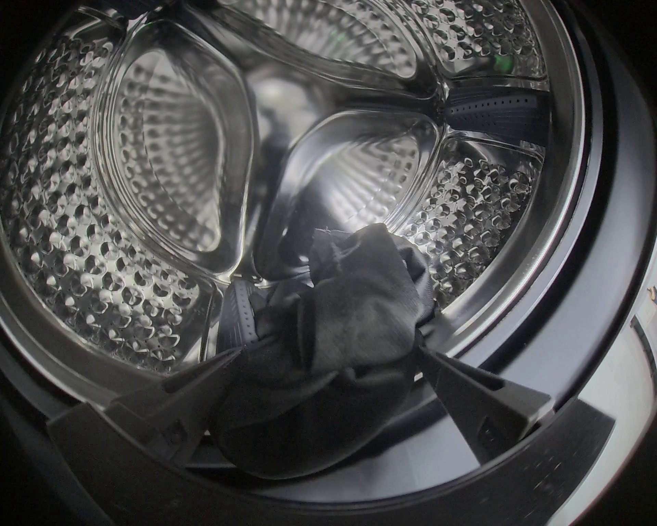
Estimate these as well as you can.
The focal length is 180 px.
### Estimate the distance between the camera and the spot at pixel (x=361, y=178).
25.3 cm.

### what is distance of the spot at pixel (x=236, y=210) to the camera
21.4 cm.

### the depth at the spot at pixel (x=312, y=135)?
18.4 cm.

